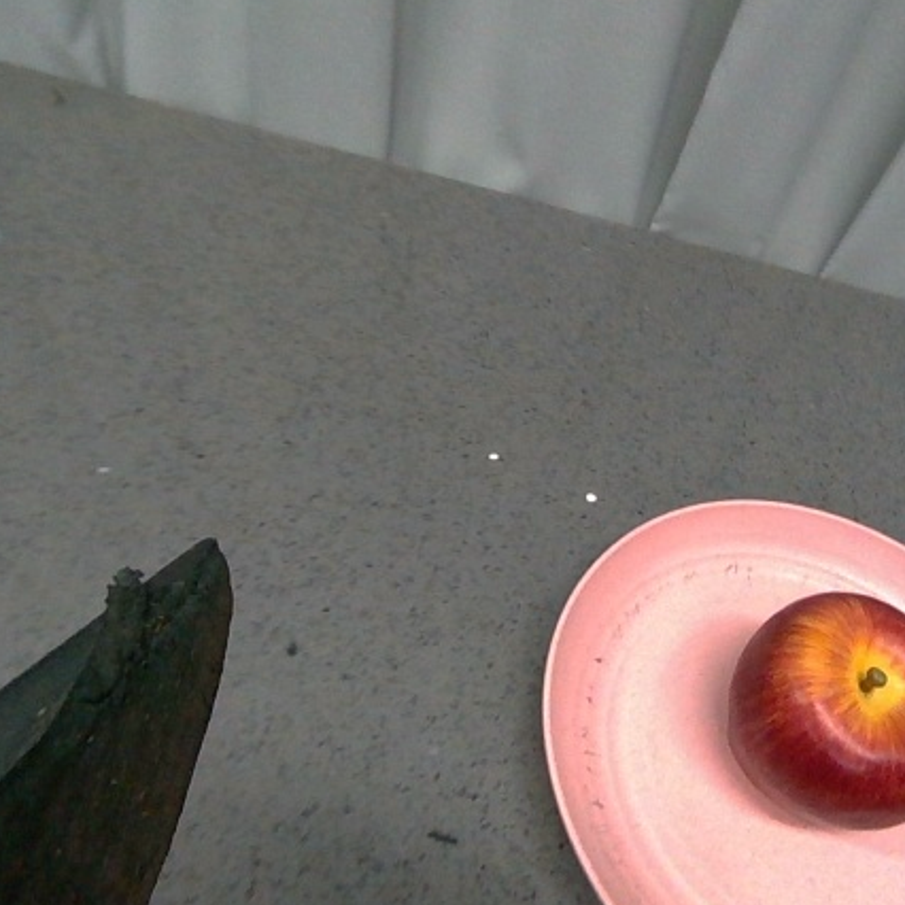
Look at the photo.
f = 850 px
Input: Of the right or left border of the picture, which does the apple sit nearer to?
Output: right
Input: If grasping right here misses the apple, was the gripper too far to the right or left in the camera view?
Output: left
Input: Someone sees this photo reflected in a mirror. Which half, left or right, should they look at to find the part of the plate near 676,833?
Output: left
